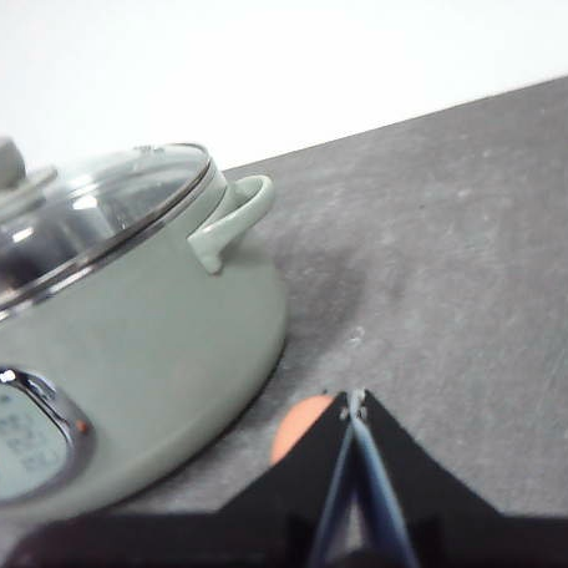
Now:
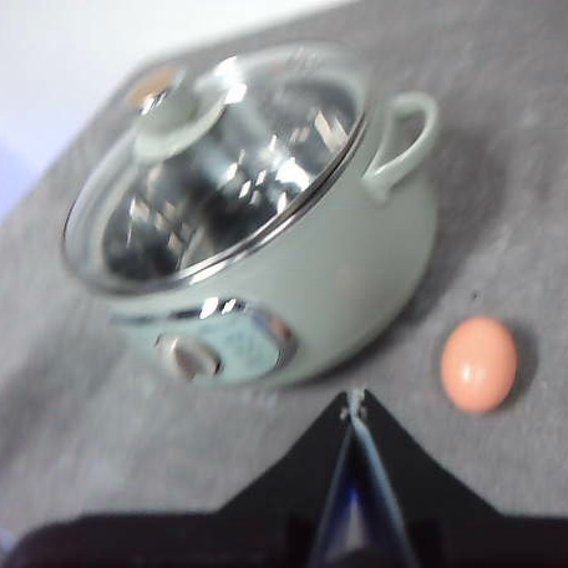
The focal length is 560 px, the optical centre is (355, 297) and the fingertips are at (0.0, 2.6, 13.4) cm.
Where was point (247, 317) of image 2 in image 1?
[27, 392]
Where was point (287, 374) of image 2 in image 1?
[84, 485]
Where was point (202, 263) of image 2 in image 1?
out of view
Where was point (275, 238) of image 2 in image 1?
[71, 286]
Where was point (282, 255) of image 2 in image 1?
[79, 313]
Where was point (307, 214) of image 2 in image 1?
[114, 263]
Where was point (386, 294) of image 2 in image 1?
[217, 380]
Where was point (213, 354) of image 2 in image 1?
out of view
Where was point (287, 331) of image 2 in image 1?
[84, 420]
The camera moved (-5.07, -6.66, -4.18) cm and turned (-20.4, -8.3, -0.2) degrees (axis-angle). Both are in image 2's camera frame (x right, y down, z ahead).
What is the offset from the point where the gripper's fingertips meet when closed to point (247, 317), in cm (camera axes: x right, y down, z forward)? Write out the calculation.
Match in image 1: (27, 392)
Lens distortion: small
With the camera's turn undone = (27, 392) rotated by (20.4, 8.3, 0.2) degrees = (128, 190)
Shift in y = 190 - 317 = -127 px
Pixels from centre = 190 - 297 = -107 px
Depth = (focal length · move down - pixels from centre · move ahead) / shift = (560 · (-6.66) - (-107) · (-4.18)) / (-127) = (-3729.6 - 447.26) / (-127) = -4176.86 / (-127) = 32.9 cm
Right of the camera = (x - centre x) · depth / focal length = (247 - 355) · 32.9 / 560 = -6.3 cm
Down from the camera = (y - centre y) · depth / focal length = (317 - 297) · 32.9 / 560 = 1.2 cm
From the fingertips = (right, down, depth) - fingertips = (-6.3, 1.2, 32.9) - (0.0, 2.6, 13.4) = (-6.3, -1.4, 19.5) cm
Is that point where the fingertips would close? no
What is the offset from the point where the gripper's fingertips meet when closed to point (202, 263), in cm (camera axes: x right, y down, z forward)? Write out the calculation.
Match in image 1: out of view, so can't triangulate
Depth by eye ≈ 30.5 cm
Right of the camera = (x - centre x) · depth / focal length = (202 - 355) · 30.5 / 560 = -8.3 cm
Down from the camera = (y - centre y) · depth / focal length = (263 - 297) · 30.5 / 560 = -1.9 cm
From the fingertips = (right, down, depth) - fingertips = (-8.3, -1.9, 30.5) - (0.0, 2.6, 13.4) = (-8.3, -4.5, 17.1) cm
Is that point where the fingertips would close? no
